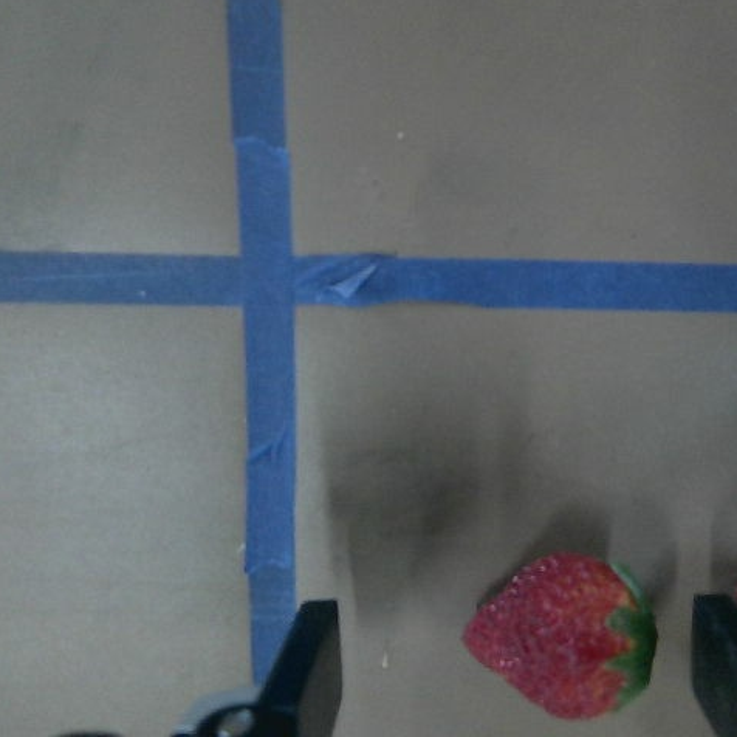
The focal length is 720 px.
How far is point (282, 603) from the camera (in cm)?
15.9
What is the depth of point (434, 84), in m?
0.14
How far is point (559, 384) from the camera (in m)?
0.15
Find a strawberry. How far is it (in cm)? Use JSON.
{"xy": [569, 632], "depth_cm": 14.0}
